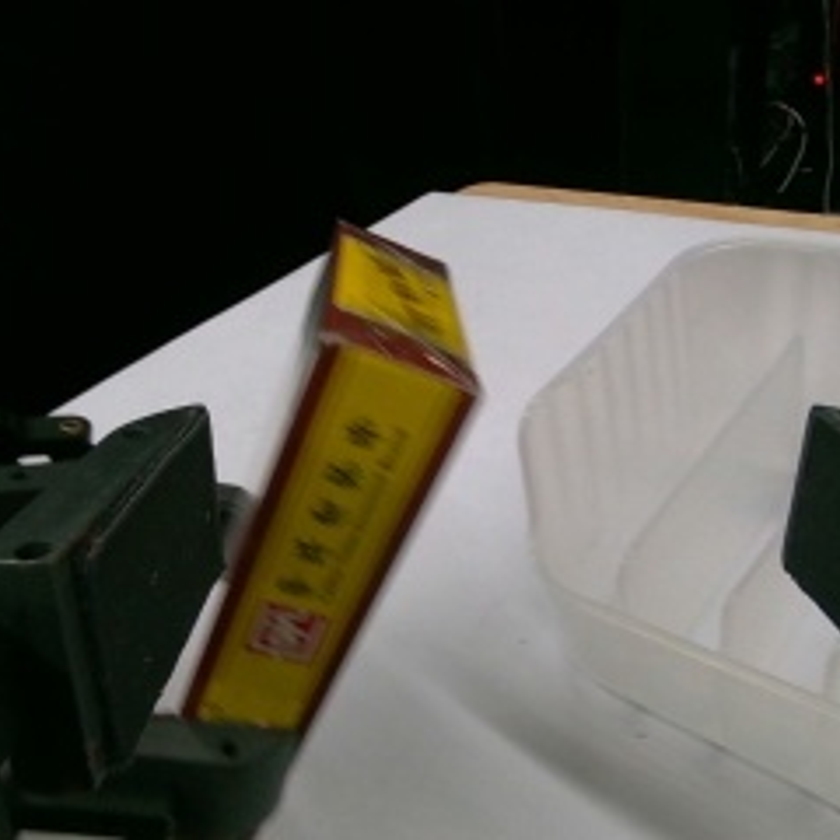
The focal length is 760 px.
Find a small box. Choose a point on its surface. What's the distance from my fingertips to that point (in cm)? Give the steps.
Where the fingertips would meet: at (496, 464), depth ≈ 11.2 cm
Small box: at (390, 383), depth ≈ 10.0 cm
Ahead = object depth - fingertip depth = 10.0 - 11.2 = -1.2 cm
Right of the fingertips ≈ -1.5 cm
Down from the fingertips ≈ -1.1 cm
Straight-line distance = √(ahead² + right² + down²) = √((-1.2)² + (-1.5)² + (-1.1)²) = 2.2 cm
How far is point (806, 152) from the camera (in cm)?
179.8
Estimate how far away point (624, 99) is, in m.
1.35
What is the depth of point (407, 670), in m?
0.26
